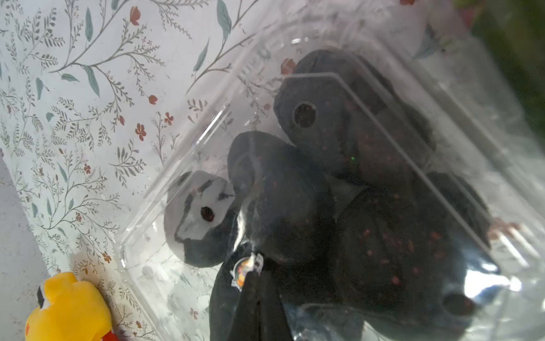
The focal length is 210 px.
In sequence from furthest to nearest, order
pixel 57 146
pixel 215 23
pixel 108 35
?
pixel 57 146, pixel 108 35, pixel 215 23

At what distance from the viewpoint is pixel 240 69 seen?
16.9 centimetres

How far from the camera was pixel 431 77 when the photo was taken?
0.416ft

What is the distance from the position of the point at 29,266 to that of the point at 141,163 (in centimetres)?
46.8

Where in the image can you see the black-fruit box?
(352, 176)

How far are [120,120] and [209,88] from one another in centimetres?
13.2

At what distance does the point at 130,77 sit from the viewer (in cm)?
21.4

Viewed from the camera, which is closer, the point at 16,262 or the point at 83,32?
the point at 83,32

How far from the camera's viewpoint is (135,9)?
0.635ft

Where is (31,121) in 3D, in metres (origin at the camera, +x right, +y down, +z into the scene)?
(-0.381, -0.072, 0.309)

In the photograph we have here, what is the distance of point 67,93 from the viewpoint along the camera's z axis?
0.261 meters

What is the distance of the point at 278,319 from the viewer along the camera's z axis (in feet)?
0.227

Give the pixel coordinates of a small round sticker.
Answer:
[244,269]

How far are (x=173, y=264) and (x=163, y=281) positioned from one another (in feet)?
0.123

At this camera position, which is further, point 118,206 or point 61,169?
point 61,169

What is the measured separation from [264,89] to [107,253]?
1.080 ft

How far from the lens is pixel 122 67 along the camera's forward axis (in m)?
0.215

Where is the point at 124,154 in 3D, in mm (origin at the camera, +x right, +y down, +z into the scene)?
(-178, -18, 243)

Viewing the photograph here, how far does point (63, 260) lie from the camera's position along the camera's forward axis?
366 millimetres

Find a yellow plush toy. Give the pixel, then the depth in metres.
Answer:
(67, 313), 0.278 metres
